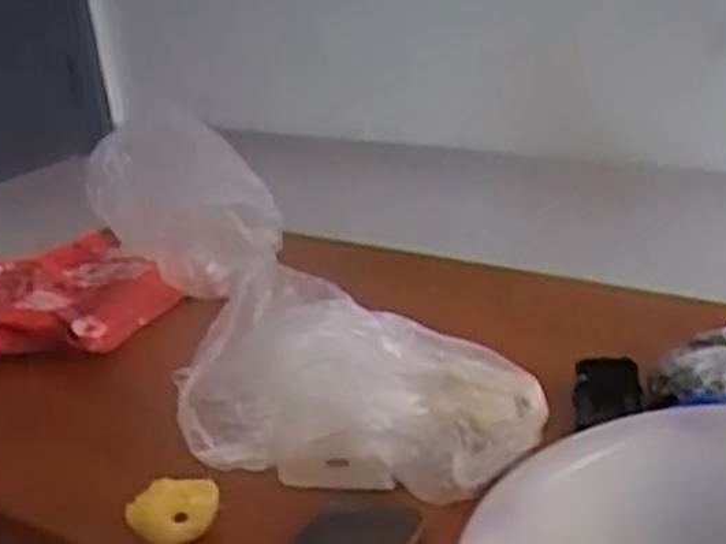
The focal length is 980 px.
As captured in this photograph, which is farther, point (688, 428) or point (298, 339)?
point (298, 339)

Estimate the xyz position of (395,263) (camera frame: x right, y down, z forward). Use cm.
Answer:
(3.5, -1.0, 105.9)

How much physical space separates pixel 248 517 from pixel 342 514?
0.07 m

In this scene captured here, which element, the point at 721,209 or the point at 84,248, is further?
the point at 721,209

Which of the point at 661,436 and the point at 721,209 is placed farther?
the point at 721,209

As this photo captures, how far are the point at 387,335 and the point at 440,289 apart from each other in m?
0.37

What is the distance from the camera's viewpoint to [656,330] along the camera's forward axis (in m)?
0.98

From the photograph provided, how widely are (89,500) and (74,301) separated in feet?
1.13

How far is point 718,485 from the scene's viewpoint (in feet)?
1.80

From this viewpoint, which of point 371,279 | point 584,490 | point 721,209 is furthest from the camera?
point 721,209

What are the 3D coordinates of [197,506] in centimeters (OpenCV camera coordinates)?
(-11.4, 16.2, 68.4)

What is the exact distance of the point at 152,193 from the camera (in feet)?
3.91

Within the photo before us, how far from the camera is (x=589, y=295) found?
0.99 meters

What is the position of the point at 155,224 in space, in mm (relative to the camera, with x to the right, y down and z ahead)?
(-241, -55, 1151)

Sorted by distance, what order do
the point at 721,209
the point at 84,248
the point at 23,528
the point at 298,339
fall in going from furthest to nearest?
the point at 721,209, the point at 84,248, the point at 23,528, the point at 298,339

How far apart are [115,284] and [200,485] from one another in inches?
15.64

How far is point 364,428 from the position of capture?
68.9 cm

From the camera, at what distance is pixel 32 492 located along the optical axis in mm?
771

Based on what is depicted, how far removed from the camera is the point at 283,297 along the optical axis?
684 mm

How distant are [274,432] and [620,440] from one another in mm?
242

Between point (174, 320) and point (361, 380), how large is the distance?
0.41 metres

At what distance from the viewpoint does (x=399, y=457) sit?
675 mm

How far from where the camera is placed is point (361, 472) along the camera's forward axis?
735 mm
